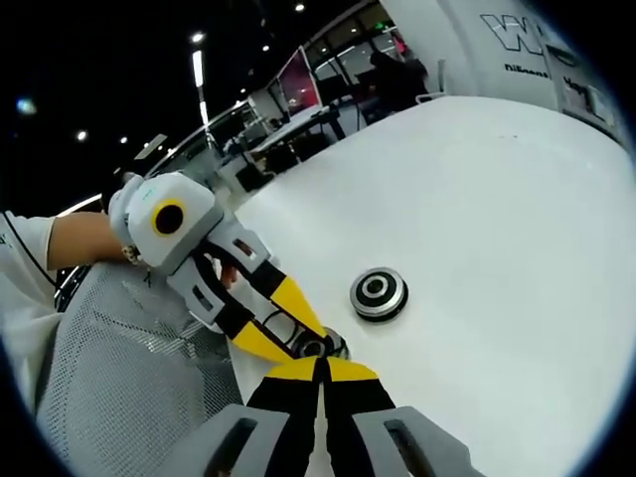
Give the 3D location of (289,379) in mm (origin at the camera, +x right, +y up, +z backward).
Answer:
(-13, -53, -77)

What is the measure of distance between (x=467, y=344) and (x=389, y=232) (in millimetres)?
144

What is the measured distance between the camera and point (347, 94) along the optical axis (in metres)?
1.962

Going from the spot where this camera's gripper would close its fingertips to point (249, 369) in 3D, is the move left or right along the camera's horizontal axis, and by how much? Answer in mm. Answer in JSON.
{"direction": "left", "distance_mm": 72}

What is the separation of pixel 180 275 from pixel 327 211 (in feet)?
0.736

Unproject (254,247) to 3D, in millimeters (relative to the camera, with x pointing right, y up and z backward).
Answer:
(-51, 4, -159)

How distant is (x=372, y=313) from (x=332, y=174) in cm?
34.3

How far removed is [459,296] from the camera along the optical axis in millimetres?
135

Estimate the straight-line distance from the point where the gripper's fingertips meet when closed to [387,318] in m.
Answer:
0.052

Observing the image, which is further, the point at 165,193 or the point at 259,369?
the point at 259,369

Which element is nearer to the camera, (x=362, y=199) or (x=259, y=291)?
(x=259, y=291)

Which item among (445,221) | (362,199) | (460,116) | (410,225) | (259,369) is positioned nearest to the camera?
(259,369)

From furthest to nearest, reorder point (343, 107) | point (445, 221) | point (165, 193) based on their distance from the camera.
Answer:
point (343, 107) → point (445, 221) → point (165, 193)

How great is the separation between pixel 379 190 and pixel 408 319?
20.6cm

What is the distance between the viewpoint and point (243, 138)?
3004 millimetres

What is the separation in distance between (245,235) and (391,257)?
133mm

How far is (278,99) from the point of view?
3.801 meters

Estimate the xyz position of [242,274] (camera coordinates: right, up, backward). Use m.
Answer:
(-0.061, -0.017, -0.157)

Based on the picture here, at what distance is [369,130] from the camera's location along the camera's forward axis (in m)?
0.591

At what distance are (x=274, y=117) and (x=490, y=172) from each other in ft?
16.362

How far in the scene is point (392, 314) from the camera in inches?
5.61

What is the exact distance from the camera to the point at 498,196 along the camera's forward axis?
0.175 m

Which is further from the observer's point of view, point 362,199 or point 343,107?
point 343,107

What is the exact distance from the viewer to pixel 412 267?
0.574ft

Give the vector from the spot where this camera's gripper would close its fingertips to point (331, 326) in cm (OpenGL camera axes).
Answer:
(0.5, 0.0, -4.6)

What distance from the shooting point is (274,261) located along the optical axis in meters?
0.279

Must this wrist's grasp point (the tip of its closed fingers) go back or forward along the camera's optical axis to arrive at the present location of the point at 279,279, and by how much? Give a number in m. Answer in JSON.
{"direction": "forward", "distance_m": 0.022}
